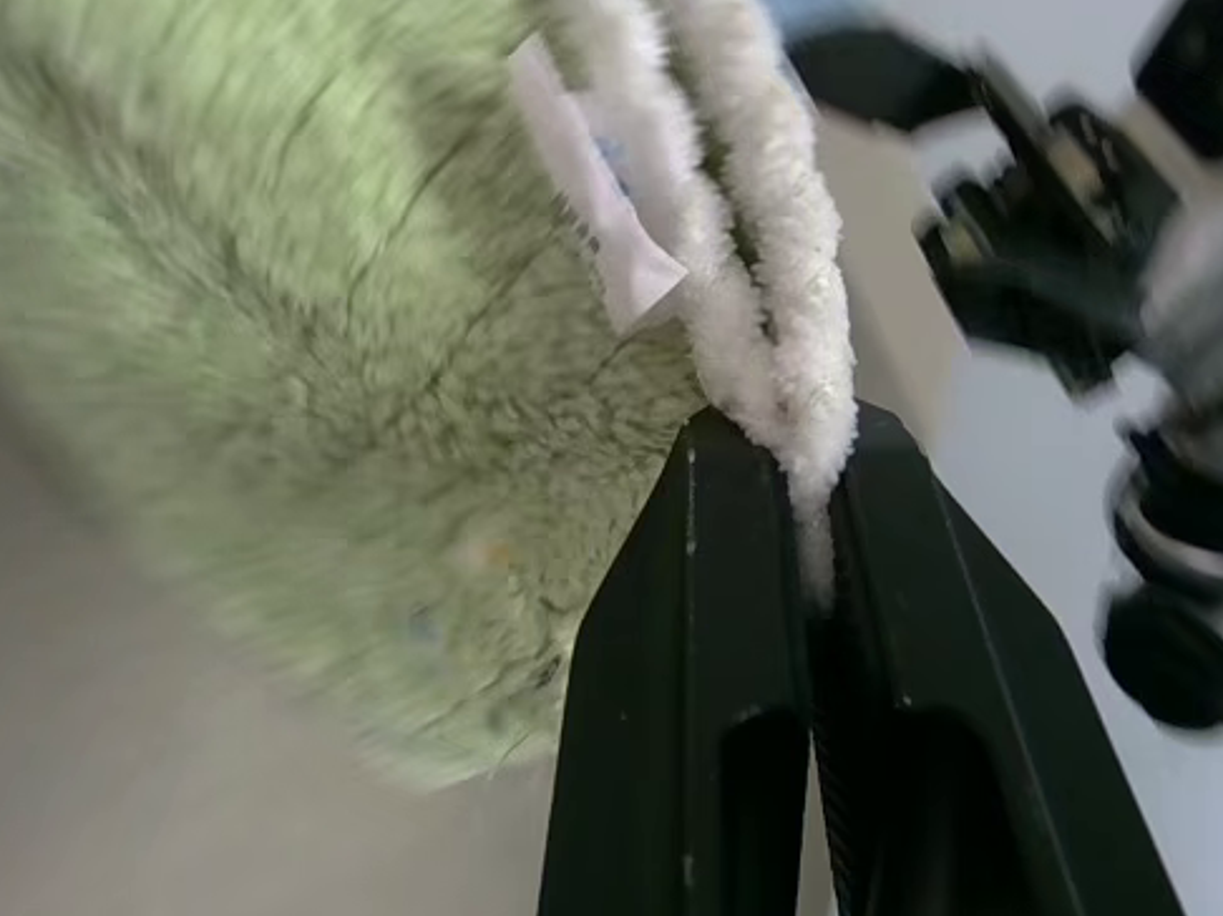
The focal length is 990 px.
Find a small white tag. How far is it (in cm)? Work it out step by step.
Position in the image: (637, 275)
Endpoints: (535, 36), (658, 320)
Apparent size = √((658 - 535)² + (320 - 36)²) = 309 px
True size ≈ 2.9 cm
Depth = focal length × true size / apparent size = 990 × 2.9 / 309 = 9.3 cm
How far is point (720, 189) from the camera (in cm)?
8.6
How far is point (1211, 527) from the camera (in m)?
0.353
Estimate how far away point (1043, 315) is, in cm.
26.2
